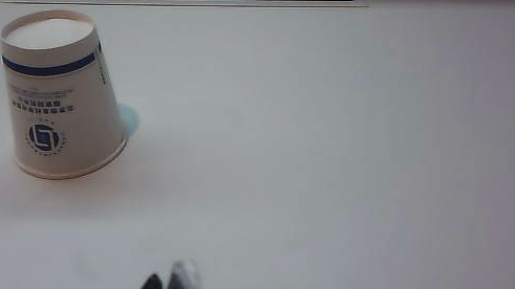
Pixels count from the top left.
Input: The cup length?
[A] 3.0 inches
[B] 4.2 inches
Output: B
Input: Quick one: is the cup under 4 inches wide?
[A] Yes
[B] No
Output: A
